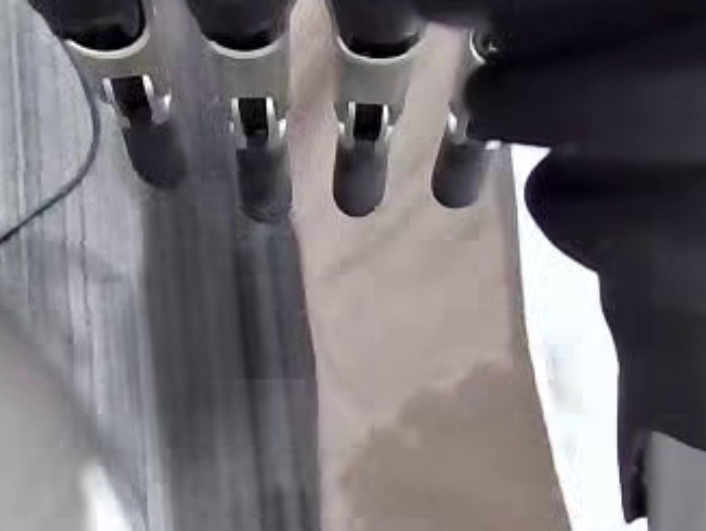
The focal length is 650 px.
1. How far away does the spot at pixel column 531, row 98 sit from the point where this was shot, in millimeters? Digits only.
64
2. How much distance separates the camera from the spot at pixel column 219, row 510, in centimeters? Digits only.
58.9
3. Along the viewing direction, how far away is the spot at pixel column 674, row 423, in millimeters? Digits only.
68
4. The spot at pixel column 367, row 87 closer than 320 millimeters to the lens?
Yes.
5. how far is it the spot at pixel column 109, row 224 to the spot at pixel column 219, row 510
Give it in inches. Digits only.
11.3
